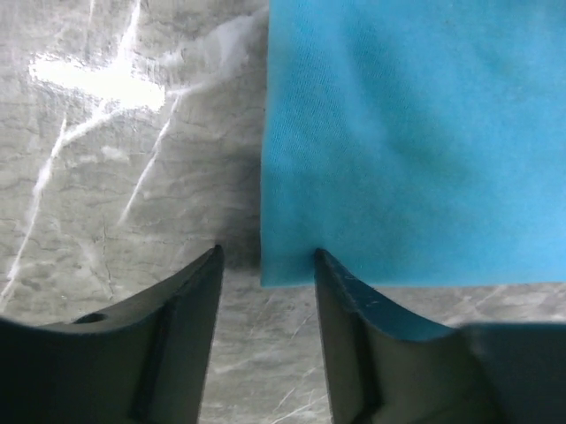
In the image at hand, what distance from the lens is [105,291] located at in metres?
0.157

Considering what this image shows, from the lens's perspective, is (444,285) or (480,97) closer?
(480,97)

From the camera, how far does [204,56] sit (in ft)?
0.352

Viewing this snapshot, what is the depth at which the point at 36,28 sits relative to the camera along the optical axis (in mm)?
99

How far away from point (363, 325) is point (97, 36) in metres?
0.108

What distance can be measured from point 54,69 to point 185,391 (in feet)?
0.344

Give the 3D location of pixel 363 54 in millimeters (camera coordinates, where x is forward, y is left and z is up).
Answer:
(100, -24, 46)

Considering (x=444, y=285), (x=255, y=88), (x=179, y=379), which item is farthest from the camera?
(x=444, y=285)

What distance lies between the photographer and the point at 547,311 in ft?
0.645

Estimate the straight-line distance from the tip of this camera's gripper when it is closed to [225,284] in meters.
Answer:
0.028

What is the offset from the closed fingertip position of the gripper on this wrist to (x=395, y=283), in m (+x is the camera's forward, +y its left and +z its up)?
(0.013, -0.059, -0.015)

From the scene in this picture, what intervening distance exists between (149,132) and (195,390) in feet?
0.285

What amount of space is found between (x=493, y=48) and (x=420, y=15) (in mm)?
25

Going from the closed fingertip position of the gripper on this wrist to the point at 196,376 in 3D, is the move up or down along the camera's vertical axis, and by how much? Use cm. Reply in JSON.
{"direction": "down", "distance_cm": 3.5}

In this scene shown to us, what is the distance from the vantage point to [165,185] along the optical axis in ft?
0.428

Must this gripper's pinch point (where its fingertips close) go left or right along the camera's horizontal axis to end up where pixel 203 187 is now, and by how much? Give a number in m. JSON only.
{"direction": "left", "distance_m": 0.024}

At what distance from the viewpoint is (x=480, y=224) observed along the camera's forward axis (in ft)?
0.462

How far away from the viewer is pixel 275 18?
9.8 centimetres

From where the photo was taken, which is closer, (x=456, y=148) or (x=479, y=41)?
(x=479, y=41)

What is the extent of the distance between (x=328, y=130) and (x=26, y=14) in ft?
0.308

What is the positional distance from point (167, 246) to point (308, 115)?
0.267 feet

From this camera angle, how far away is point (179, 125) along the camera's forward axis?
0.389ft

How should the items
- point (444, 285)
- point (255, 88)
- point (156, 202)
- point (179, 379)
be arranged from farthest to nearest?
1. point (444, 285)
2. point (156, 202)
3. point (255, 88)
4. point (179, 379)

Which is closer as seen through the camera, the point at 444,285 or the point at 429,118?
the point at 429,118

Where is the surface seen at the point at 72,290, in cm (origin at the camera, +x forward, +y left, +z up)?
(15.5, 9.4, -3.4)

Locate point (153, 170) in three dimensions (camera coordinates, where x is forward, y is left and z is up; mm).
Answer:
(127, 47, 16)

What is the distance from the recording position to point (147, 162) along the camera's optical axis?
4.91 inches
